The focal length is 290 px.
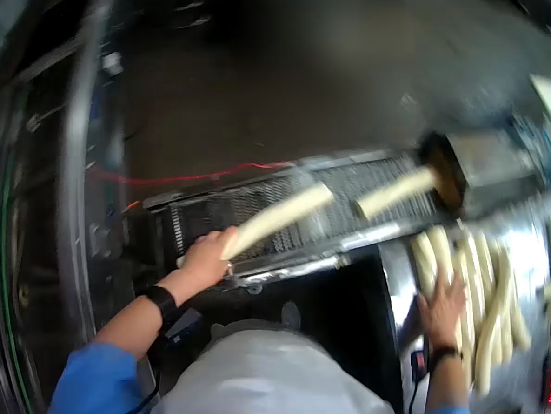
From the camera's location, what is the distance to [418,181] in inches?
27.14

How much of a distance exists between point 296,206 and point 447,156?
429 millimetres

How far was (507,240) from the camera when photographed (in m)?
0.617

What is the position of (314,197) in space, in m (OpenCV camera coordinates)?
(0.088, -0.021, 0.646)

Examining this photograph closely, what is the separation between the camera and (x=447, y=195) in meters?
0.646

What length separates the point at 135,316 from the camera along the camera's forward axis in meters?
0.352

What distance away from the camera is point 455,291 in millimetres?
553

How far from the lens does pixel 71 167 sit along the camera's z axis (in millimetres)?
659

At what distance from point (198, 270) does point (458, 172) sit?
2.124 feet

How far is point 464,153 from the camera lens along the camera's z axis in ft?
1.910

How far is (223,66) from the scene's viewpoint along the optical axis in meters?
2.038

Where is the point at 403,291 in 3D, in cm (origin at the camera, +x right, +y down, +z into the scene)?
(30.1, 19.0, 59.8)

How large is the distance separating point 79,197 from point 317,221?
625mm

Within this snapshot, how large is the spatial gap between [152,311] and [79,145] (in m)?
0.606

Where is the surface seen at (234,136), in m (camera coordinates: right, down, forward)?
(-0.249, -0.440, 1.726)

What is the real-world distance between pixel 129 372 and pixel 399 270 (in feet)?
1.916

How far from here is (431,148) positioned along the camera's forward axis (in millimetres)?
687
